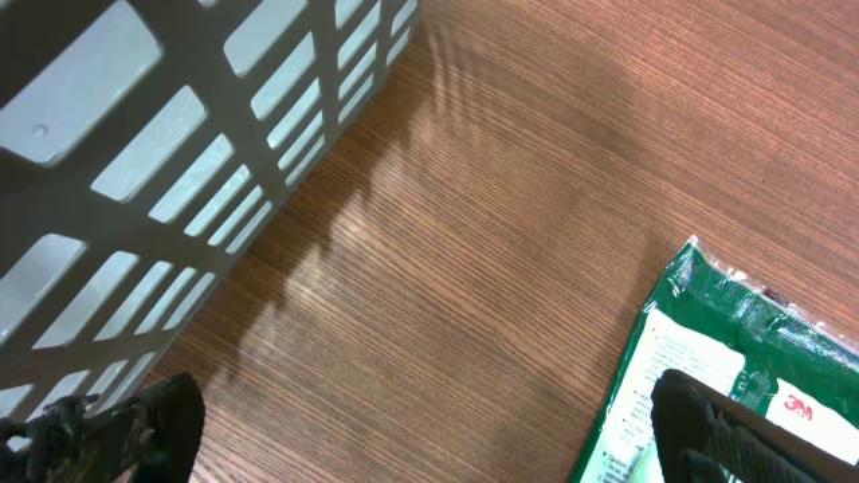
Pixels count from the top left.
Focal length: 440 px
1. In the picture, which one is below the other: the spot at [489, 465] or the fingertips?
In the picture, the spot at [489, 465] is below the fingertips.
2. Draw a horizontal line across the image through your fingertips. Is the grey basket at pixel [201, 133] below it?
No.
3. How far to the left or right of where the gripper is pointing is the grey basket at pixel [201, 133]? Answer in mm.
Probably 52 mm to the left.
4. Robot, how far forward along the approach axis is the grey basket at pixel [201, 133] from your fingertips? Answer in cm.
3.0 cm forward.
